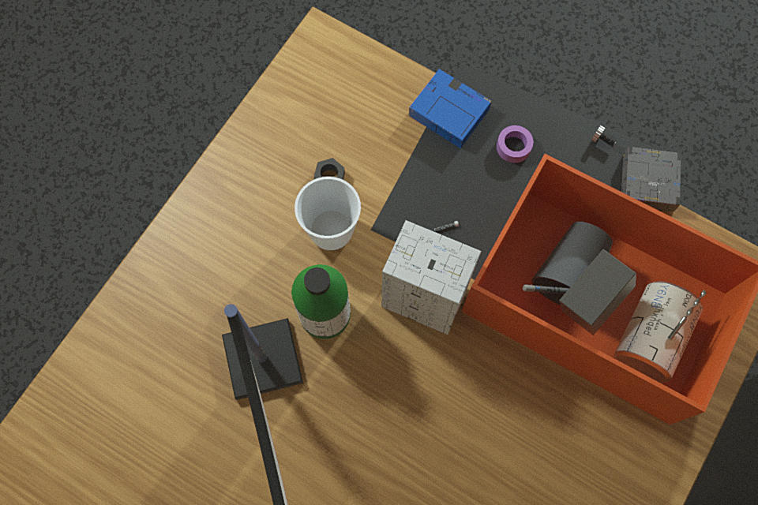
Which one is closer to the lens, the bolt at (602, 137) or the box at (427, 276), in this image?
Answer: The box.
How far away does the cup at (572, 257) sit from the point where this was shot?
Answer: About 106.2 centimeters.
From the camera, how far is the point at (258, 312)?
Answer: About 112.0 centimeters.
